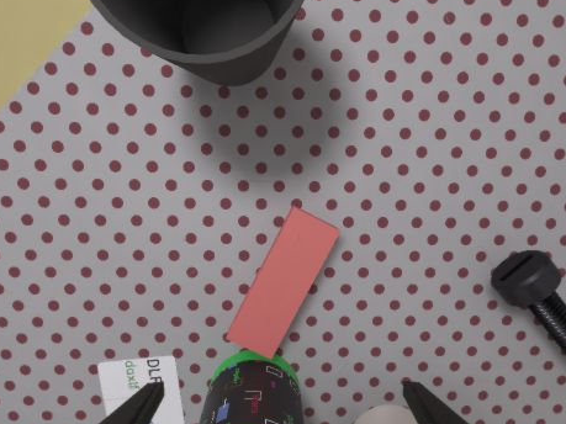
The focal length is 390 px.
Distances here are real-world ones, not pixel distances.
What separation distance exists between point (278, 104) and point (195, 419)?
228 mm

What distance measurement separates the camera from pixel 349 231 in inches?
10.46

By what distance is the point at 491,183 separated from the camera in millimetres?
264

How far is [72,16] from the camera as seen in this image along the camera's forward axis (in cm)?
91.4

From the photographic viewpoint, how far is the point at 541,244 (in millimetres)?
270

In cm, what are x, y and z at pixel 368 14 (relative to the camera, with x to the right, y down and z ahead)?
(5.3, -12.2, 25.2)

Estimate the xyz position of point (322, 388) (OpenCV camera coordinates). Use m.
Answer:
(0.029, 0.129, 0.277)

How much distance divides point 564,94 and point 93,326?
1.149 ft

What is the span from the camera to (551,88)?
0.849 ft

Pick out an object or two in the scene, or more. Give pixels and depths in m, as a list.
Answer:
- card (168, 418): 0.276 m
- block (283, 282): 0.251 m
- bolt (535, 284): 0.233 m

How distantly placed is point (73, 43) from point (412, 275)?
0.263 meters

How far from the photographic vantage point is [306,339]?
273 millimetres

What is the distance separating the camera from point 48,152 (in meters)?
0.256

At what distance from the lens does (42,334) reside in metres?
0.268
